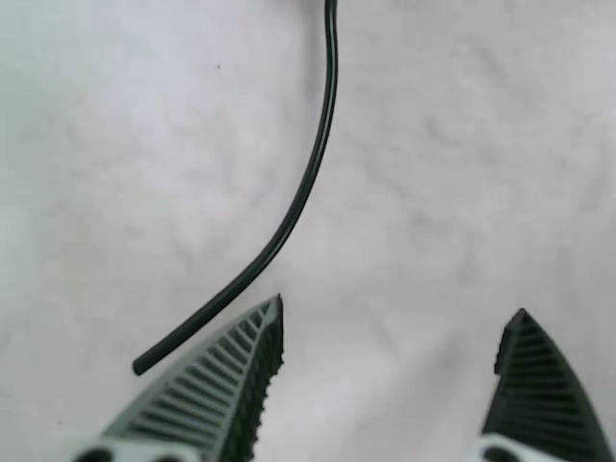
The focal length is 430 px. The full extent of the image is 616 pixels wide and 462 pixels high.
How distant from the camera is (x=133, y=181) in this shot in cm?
15.4

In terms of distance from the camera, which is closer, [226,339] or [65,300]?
[226,339]

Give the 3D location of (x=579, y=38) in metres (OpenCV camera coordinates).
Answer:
(0.085, -0.060, 0.135)

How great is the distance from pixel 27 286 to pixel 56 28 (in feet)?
0.303

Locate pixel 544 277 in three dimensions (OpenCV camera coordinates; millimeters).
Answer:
(77, 16, 143)

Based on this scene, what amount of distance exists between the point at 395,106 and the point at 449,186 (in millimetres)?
32

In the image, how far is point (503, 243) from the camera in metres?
0.143

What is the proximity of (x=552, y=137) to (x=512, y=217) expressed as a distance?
0.028 m

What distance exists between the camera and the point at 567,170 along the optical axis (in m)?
0.139

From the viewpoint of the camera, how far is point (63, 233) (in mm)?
157

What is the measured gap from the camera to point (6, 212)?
0.157m

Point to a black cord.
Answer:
(309,173)

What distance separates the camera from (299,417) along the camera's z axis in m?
0.156

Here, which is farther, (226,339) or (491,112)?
(491,112)

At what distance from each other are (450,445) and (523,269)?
0.215 ft

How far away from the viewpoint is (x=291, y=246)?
15.1 cm

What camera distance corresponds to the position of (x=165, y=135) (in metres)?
0.151
